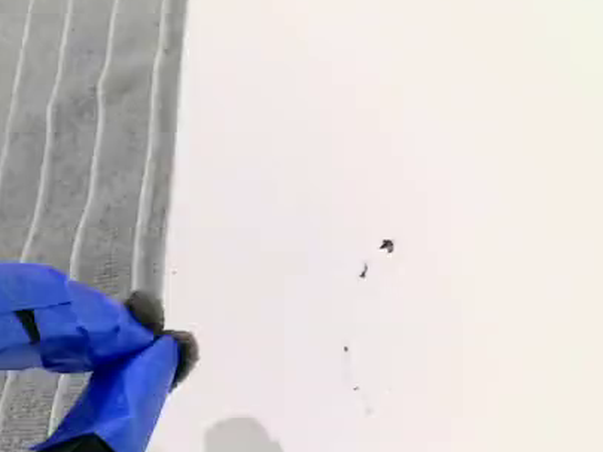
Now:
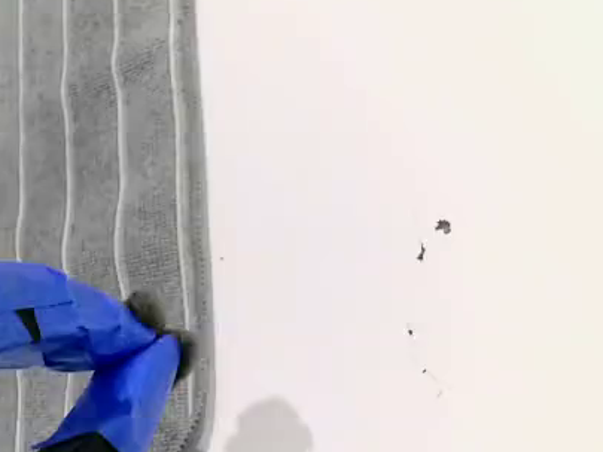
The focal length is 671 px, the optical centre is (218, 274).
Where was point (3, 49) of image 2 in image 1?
[1, 73]
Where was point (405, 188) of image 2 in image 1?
[358, 207]
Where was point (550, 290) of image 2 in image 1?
[491, 311]
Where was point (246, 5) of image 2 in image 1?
[228, 38]
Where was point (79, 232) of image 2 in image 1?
[40, 243]
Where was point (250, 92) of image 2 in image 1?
[222, 116]
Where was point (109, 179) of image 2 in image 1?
[78, 192]
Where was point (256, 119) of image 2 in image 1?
[224, 140]
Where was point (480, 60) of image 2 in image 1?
[440, 90]
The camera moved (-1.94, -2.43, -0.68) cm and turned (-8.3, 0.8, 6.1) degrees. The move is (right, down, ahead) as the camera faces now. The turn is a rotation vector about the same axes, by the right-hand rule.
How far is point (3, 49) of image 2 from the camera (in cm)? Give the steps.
Same point in image 1: (1, 73)
Lens distortion: small
Without the rotation = (1, 73) rotated by (8.3, -0.8, -6.1) degrees = (-48, -13)
Parallax in y = -13 - 49 = -62 px
Pixels from centre = -13 - 274 = -287 px
Depth = (focal length × move down - pixels from centre × move ahead) / parallax = (671 × (-2.43) - (-287) × (-0.68)) / (-62) = (-1630.53 - 195.16) / (-62) = -1825.69 / (-62) = 29.4 cm
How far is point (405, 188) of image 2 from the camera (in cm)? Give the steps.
Same point in image 1: (358, 207)
Lens distortion: small
Without the rotation = (358, 207) rotated by (8.3, -0.8, -6.1) degrees = (339, 93)
Parallax in y = 93 - 188 = -95 px
Pixels from centre = 93 - 274 = -181 px
Depth = (focal length × move down - pixels from centre × move ahead) / parallax = (671 × (-2.43) - (-181) × (-0.68)) / (-95) = (-1630.53 - 123.08) / (-95) = -1753.61 / (-95) = 18.5 cm
